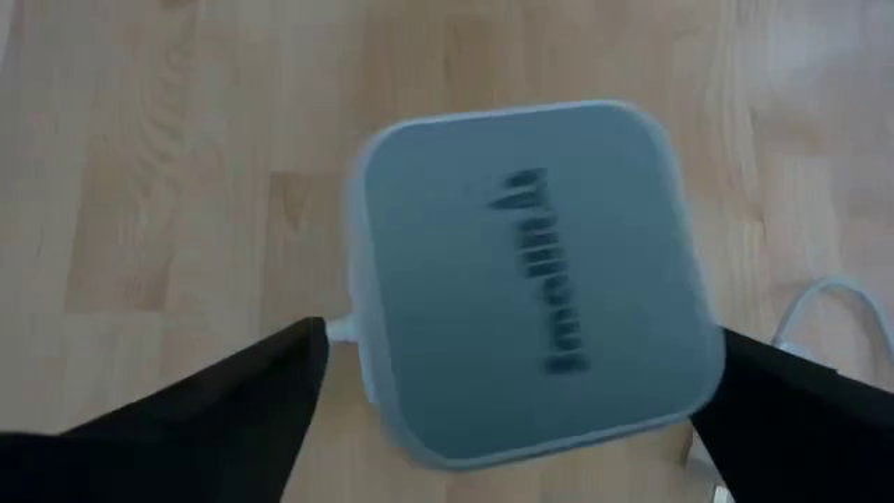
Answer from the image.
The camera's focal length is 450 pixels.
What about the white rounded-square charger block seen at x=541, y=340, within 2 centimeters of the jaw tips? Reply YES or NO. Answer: NO.
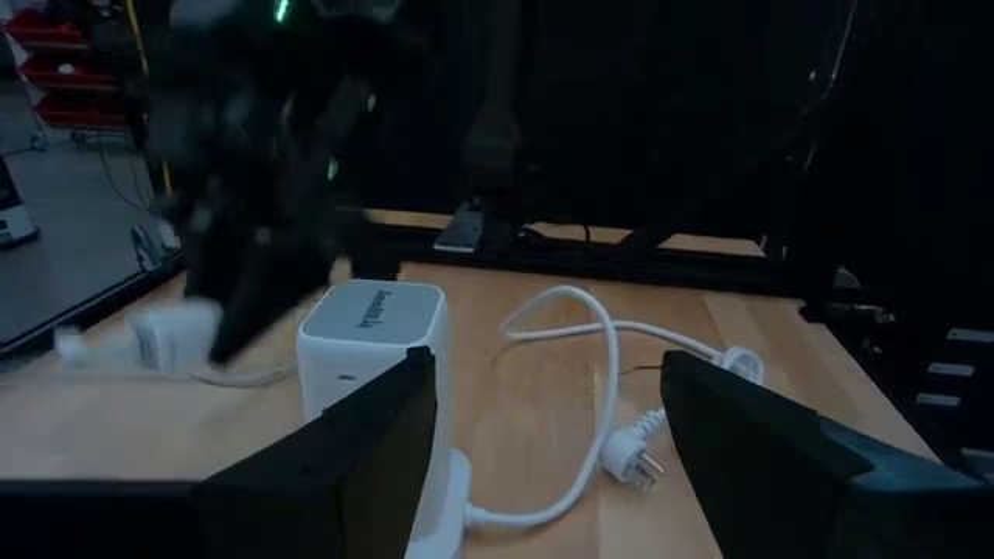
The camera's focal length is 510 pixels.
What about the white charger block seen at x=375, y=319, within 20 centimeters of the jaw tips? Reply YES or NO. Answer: YES.
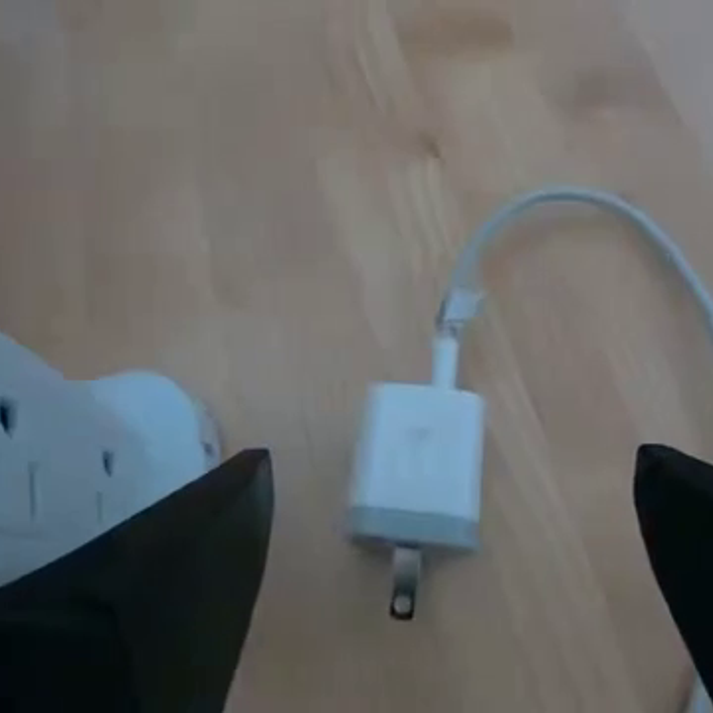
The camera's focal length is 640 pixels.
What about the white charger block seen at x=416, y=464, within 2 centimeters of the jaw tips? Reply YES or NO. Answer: NO.
